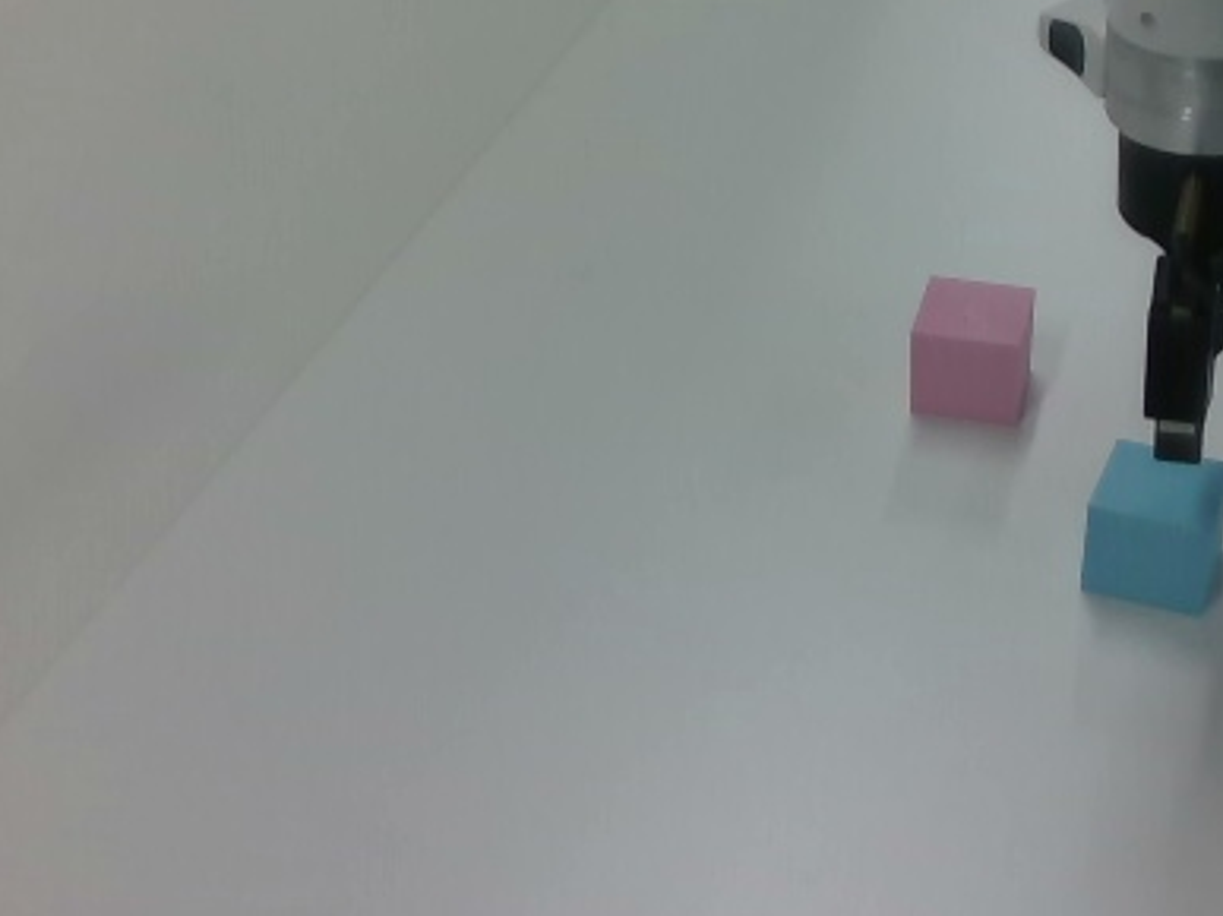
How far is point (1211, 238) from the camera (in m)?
0.848
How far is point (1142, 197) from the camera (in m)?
0.854
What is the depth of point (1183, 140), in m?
0.814
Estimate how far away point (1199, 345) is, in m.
0.845
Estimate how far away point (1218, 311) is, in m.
0.879
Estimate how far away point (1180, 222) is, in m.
0.847
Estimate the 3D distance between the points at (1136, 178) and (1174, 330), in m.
0.069
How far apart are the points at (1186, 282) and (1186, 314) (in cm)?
2.7
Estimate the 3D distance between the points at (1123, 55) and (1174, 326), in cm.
12.2
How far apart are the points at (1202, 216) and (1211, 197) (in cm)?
1.0
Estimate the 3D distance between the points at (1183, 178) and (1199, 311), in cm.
5.8
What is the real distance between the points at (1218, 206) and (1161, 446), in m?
0.128
